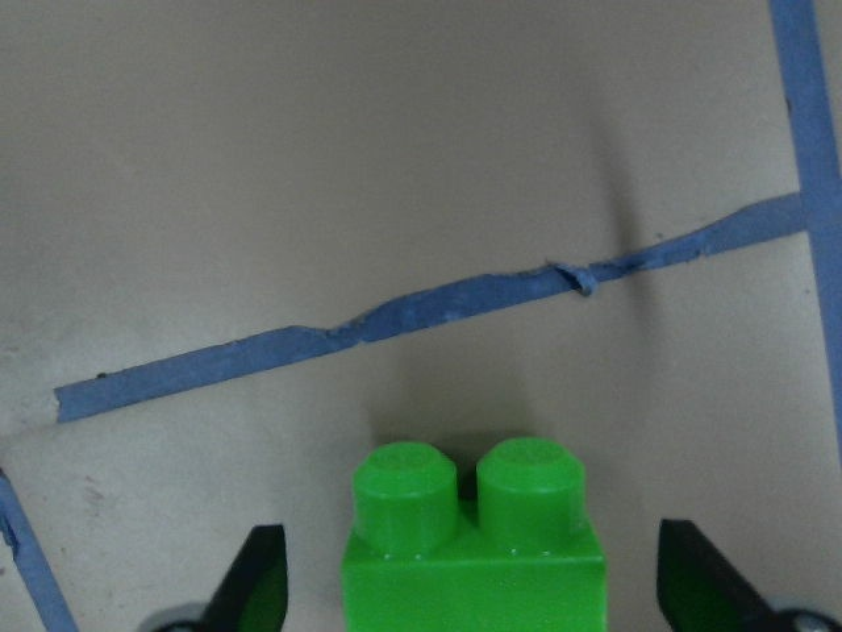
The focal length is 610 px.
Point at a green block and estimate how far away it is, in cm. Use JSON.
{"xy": [509, 560], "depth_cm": 14.3}
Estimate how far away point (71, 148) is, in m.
0.157
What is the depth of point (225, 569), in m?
0.183
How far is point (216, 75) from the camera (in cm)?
15.2
